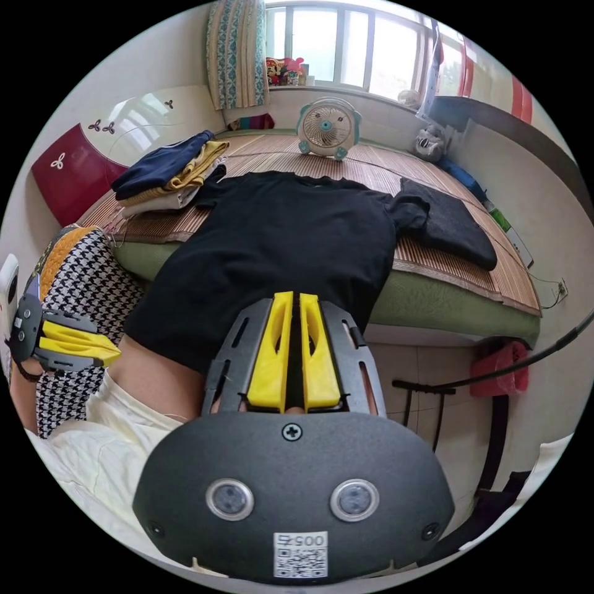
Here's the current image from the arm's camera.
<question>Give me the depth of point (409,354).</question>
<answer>approximately 80.9 cm</answer>
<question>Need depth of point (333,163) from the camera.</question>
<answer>approximately 69.6 cm</answer>
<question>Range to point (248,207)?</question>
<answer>approximately 44.6 cm</answer>
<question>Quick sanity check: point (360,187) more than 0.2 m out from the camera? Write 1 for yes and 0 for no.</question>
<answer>1</answer>
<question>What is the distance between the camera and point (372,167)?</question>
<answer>approximately 69.9 cm</answer>
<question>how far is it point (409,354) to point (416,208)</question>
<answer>approximately 74.2 cm</answer>
